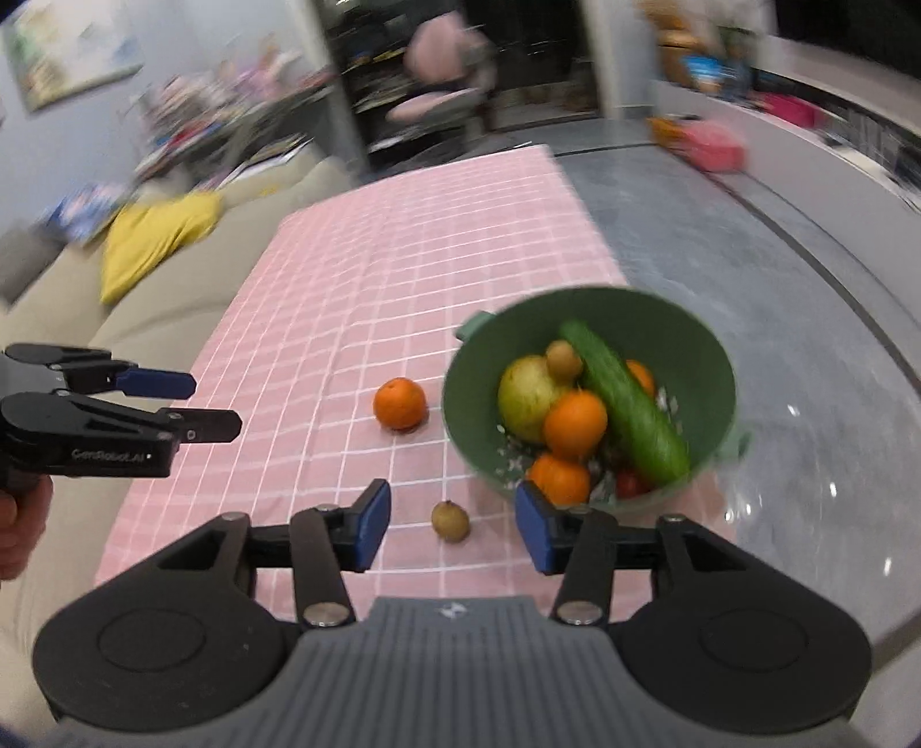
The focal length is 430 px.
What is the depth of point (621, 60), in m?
2.051
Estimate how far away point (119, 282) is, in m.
1.006
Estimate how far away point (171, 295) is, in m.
0.846
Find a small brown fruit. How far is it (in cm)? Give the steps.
Pixel: (451, 521)
Opposite edges: (434, 506), (466, 538)
Size in pixels = √((466 - 434)² + (538 - 506)²) = 45 px
Real size ≈ 3.2 cm
Distance = focal length × real size / size in pixels = 430 × 3.2 / 45 = 30.6 cm
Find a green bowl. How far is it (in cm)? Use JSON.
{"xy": [680, 323], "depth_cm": 29.2}
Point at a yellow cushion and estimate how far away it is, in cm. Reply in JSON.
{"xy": [156, 236], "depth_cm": 106.5}
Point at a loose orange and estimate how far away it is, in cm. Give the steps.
Pixel: (400, 403)
Opposite edges: (388, 380), (413, 430)
Size in pixels = √((413 - 388)² + (430 - 380)²) = 56 px
Real size ≈ 4.9 cm
Distance = focal length × real size / size in pixels = 430 × 4.9 / 56 = 37.6 cm
